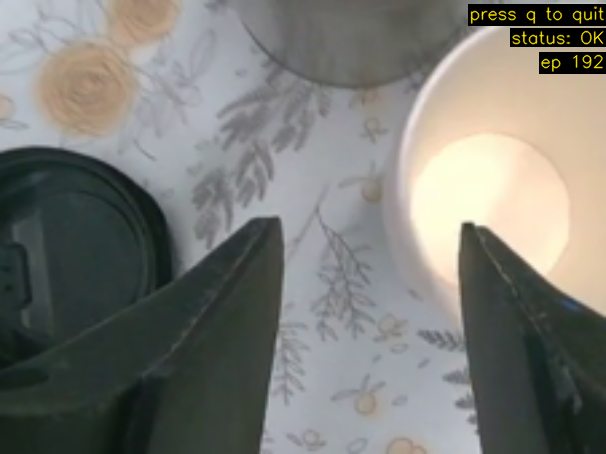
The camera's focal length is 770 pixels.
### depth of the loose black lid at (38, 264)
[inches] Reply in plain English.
The distance between the lens and the loose black lid at (38, 264) is 11.9 in.

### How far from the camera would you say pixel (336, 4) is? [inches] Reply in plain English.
Along the camera's viewing axis, pixel (336, 4) is 7.1 in out.

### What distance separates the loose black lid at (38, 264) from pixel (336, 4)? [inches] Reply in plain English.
From the loose black lid at (38, 264) to pixel (336, 4) it is 6.9 in.

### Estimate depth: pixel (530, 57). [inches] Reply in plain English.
The distance between the lens and pixel (530, 57) is 8.5 in.

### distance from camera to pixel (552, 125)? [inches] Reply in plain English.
From the lens, pixel (552, 125) is about 9.9 in away.

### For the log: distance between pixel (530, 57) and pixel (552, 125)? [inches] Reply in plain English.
Pixel (530, 57) and pixel (552, 125) are 1.7 in apart.

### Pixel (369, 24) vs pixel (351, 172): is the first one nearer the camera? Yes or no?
Yes

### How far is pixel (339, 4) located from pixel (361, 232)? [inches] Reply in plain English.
The distance from pixel (339, 4) to pixel (361, 232) is 6.1 in.

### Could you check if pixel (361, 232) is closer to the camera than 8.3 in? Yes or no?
No

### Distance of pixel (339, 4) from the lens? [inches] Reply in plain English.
Pixel (339, 4) is at a depth of 7.0 in.

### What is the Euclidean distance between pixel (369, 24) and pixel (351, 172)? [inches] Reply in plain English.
The segment joining pixel (369, 24) and pixel (351, 172) has a length of 4.6 in.

